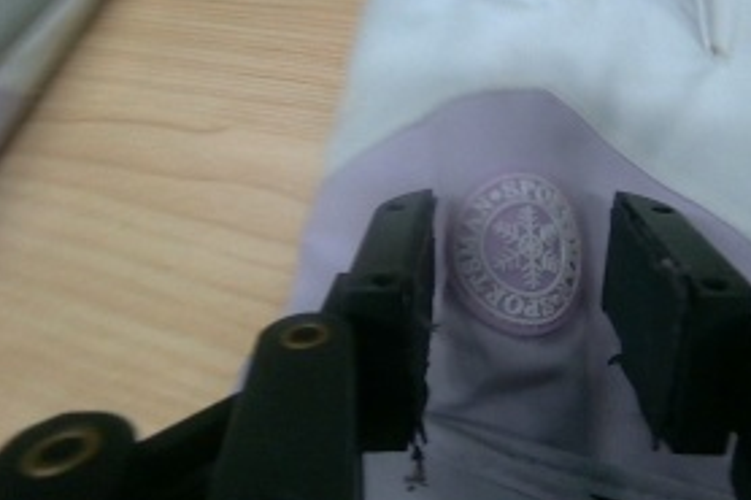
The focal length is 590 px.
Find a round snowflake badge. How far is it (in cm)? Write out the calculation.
Pixel: (520, 255)
Edge pixels: (510, 330), (521, 174)
Span in the image = √((521 − 510)² + (330 − 174)²) = 156 px
Physical span ≈ 2.6 cm
Depth = focal length × physical span / span in the image = 590 × 2.6 / 156 = 9.8 cm
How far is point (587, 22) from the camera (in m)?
0.115
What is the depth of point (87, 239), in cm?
16.4
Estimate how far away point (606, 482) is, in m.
0.088
